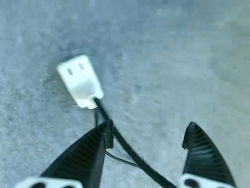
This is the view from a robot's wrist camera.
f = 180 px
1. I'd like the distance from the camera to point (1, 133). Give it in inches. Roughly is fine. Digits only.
8
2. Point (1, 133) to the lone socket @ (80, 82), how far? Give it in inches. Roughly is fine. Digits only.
4
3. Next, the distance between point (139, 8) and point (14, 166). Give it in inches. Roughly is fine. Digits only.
9
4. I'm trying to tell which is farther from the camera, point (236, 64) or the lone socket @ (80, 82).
point (236, 64)
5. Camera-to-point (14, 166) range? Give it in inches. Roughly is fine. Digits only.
8
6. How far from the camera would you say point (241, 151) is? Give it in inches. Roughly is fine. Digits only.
10
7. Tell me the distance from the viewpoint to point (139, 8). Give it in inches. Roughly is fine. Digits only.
7
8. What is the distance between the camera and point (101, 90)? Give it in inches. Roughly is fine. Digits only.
8
